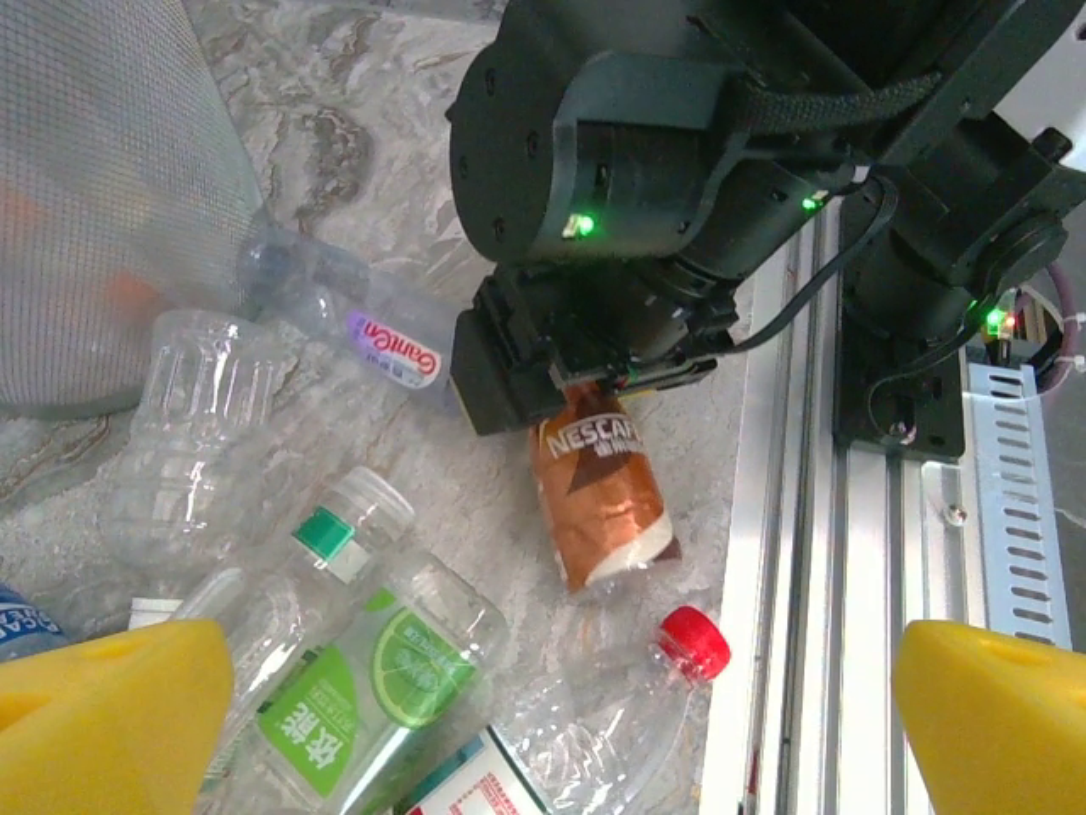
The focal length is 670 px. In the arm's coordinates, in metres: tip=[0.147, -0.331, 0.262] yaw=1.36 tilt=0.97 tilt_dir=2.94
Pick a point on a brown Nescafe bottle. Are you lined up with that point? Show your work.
Brown Nescafe bottle: pixel (598, 493)
Where the gripper would land if lowered vertically: (573, 754)
Gap right in the picture ≈ 0.014 m
Gap up in the picture ≈ 0.104 m
Picture right, in the arm's axes = (cos(yaw), sin(yaw)) = (cos(1.36), sin(1.36)) = (0.209, 0.978)
Picture up, in the arm's axes = (-sin(yaw), cos(yaw)) = (-0.978, 0.209)
Move = gap right × picture right + gap up × picture up = 0.014 × (0.209, 0.978) + 0.104 × (-0.978, 0.209) = (-0.099, 0.035) m
Goal = tip + move = (0.147, -0.331) + (-0.099, 0.035) = (0.048, -0.296) m
Length of the move = √((-0.099)² + 0.035²) = 0.105 m
Lined up (within 0.02 m)? 0.105 ≥ 0.02, so no
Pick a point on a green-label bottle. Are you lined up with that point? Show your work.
Green-label bottle: pixel (340, 663)
Where the gripper would land if lowered vertically: (573, 754)
Gap right in the picture ≈ -0.096 m
Gap up in the picture ≈ 0.031 m
Picture right, in the arm's axes = (cos(yaw), sin(yaw)) = (cos(1.36), sin(1.36)) = (0.209, 0.978)
Picture up, in the arm's axes = (-sin(yaw), cos(yaw)) = (-0.978, 0.209)
Move = gap right × picture right + gap up × picture up = -0.096 × (0.209, 0.978) + 0.031 × (-0.978, 0.209) = (-0.050, -0.087) m
Goal = tip + move = (0.147, -0.331) + (-0.050, -0.087) = (0.097, -0.418) m
Length of the move = √((-0.050)² + (-0.087)²) = 0.100 m
Lined up (within 0.02 m)? 0.100 ≥ 0.02, so no
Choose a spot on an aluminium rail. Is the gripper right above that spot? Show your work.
Aluminium rail: pixel (815, 595)
Where the gripper would land if lowered vertically: (573, 754)
Gap right in the picture ≈ 0.126 m
Gap up in the picture ≈ 0.073 m
Picture right, in the arm's axes = (cos(yaw), sin(yaw)) = (cos(1.36), sin(1.36)) = (0.209, 0.978)
Picture up, in the arm's axes = (-sin(yaw), cos(yaw)) = (-0.978, 0.209)
Move = gap right × picture right + gap up × picture up = 0.126 × (0.209, 0.978) + 0.073 × (-0.978, 0.209) = (-0.045, 0.138) m
Goal = tip + move = (0.147, -0.331) + (-0.045, 0.138) = (0.102, -0.193) m
Length of the move = √((-0.045)² + 0.138²) = 0.145 m
Lined up (within 0.02 m)? 0.145 ≥ 0.02, so no
